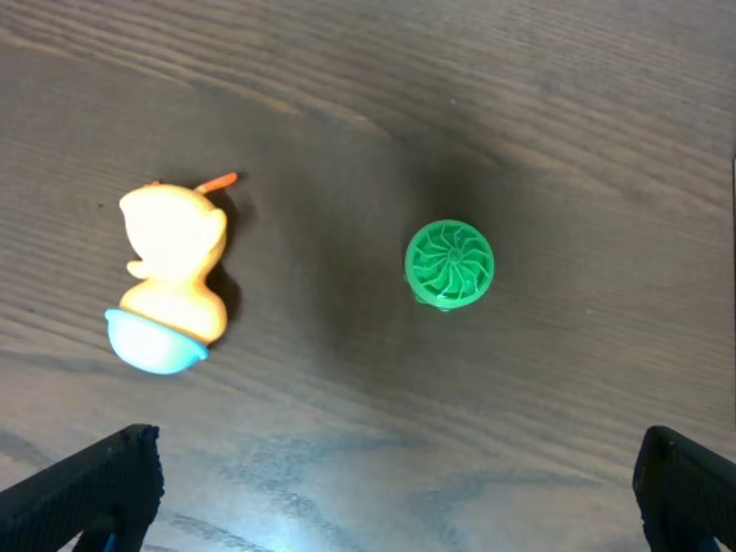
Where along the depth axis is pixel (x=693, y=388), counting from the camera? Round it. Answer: Around 0.30 metres.
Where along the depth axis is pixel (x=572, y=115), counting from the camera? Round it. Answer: Around 0.34 metres.
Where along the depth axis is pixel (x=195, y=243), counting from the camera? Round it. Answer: Around 0.27 metres.
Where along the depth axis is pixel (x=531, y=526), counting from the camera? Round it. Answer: Around 0.27 metres.
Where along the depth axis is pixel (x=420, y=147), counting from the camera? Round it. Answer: Around 0.33 metres.
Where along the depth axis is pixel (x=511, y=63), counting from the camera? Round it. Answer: Around 0.35 metres.
